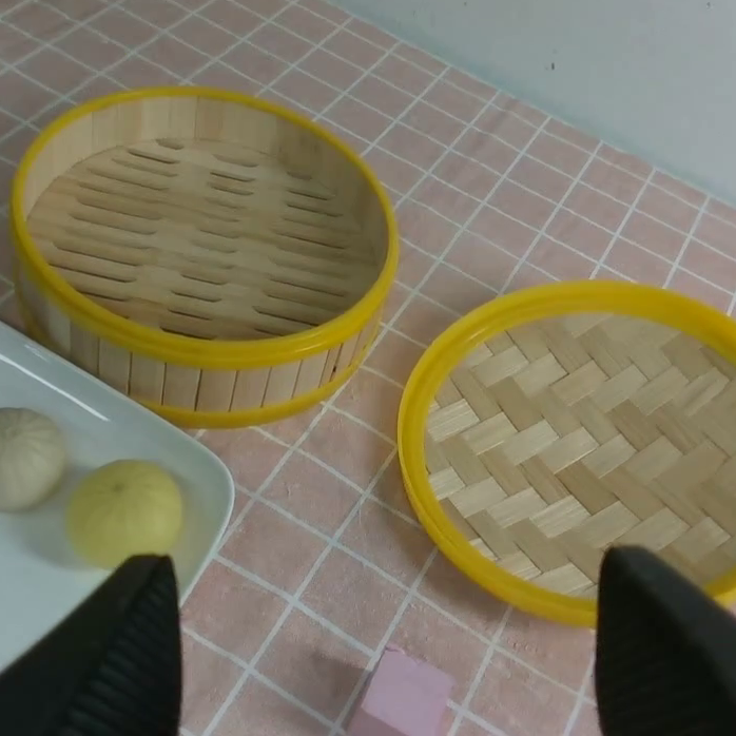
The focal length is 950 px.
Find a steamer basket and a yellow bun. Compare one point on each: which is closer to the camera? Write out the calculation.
Steamer basket: at (207, 231), depth ≈ 60.4 cm
Yellow bun: at (122, 512), depth ≈ 44.7 cm
Compare the depths: 44.7 < 60.4
Answer: yellow bun
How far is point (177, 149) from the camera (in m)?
0.640
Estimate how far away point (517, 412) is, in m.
0.571
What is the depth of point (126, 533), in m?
0.447
